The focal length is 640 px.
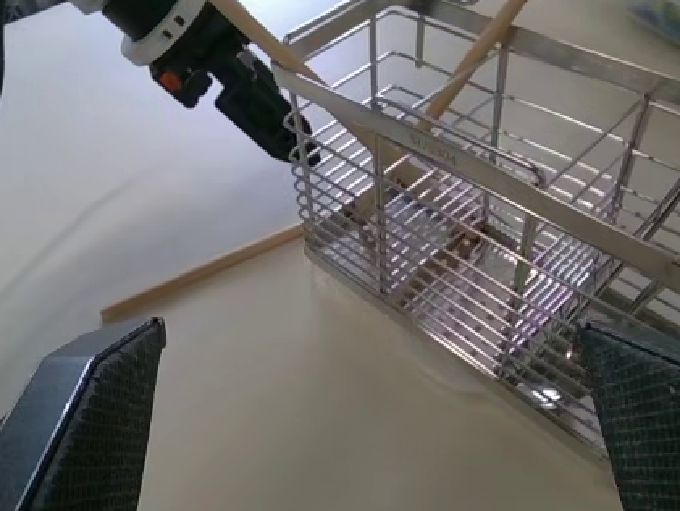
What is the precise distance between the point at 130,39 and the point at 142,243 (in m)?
0.139

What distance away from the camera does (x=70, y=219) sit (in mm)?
433

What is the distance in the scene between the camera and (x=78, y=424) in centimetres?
6.3

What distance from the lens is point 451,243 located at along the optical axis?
372 mm

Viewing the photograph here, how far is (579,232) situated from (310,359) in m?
0.175

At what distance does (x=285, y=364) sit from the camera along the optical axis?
0.342 meters

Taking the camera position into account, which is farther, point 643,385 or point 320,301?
point 320,301

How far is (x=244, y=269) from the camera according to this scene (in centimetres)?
39.1

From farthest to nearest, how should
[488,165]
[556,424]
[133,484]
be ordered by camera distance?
[556,424] > [488,165] > [133,484]

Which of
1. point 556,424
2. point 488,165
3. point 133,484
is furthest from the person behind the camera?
point 556,424

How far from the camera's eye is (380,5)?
30.7cm

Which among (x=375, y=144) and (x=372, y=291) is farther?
(x=372, y=291)

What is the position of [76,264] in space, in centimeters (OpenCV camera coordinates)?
(-17.2, 0.5, 40.3)

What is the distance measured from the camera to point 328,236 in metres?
0.393

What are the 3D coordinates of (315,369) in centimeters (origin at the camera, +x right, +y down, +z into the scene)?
(-1.3, 6.1, 33.9)

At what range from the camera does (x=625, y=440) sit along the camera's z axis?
90 mm

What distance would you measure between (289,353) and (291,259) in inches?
2.80

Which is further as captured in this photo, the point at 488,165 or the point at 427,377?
the point at 427,377

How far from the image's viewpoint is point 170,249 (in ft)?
1.335

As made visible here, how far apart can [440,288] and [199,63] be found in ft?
0.589

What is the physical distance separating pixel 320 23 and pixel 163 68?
0.089 meters

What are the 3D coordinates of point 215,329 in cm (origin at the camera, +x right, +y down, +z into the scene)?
(-7.2, 4.2, 36.1)
